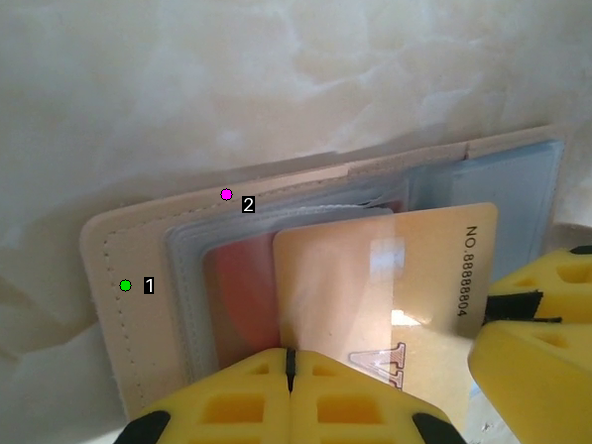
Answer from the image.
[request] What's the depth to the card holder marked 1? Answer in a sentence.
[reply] I'd estimate 7.5 centimeters.
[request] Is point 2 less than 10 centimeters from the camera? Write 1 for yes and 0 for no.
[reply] 1
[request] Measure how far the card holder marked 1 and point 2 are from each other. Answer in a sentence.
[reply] The distance is about 2.7 centimeters.
